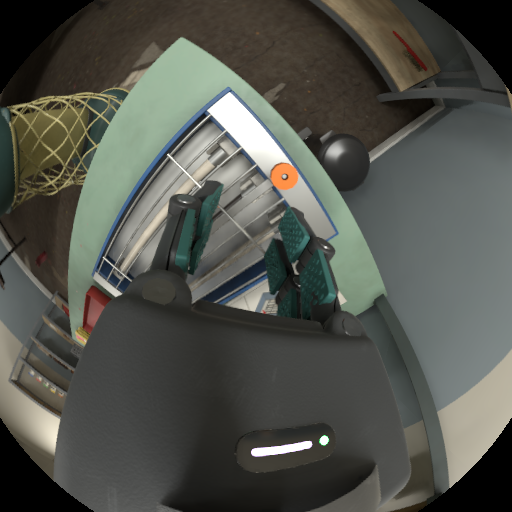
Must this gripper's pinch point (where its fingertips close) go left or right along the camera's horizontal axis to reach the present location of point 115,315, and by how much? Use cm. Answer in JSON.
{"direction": "left", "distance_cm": 1.9}

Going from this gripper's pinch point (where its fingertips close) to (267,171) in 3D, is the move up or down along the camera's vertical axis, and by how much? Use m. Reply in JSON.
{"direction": "up", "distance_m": 0.067}

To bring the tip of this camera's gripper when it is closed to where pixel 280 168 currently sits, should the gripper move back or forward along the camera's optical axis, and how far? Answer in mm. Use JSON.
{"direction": "forward", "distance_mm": 23}

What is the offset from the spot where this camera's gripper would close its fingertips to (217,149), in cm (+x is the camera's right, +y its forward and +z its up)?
(-3.4, 4.2, 9.8)

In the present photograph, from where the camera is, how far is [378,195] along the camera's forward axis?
2.098 ft

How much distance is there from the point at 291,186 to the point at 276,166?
24 mm

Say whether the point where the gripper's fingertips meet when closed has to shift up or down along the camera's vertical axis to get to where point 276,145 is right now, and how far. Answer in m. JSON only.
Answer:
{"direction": "up", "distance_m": 0.089}

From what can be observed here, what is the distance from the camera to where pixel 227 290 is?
0.966 feet

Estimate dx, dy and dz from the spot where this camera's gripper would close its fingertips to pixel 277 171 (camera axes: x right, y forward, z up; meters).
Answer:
(0.027, 0.025, 0.061)

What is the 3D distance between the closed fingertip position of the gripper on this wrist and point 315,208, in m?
0.103

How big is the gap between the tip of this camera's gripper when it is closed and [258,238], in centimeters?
8.6

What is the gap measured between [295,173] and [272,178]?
2.2cm

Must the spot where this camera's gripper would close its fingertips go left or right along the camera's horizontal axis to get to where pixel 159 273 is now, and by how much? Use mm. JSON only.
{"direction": "left", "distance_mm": 17}

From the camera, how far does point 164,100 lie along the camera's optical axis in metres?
0.153

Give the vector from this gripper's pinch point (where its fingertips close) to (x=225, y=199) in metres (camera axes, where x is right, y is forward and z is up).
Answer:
(-0.033, 0.101, 0.058)

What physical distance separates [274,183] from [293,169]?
22mm

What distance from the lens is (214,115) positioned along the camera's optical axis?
0.131 m

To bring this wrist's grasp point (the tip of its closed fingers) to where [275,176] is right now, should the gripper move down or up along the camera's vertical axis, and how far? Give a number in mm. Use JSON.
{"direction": "up", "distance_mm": 57}

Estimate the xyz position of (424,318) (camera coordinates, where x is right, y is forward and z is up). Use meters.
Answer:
(0.403, 0.285, -0.150)

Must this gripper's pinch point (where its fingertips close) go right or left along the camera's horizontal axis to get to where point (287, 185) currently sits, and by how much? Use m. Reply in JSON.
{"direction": "right", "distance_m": 0.037}
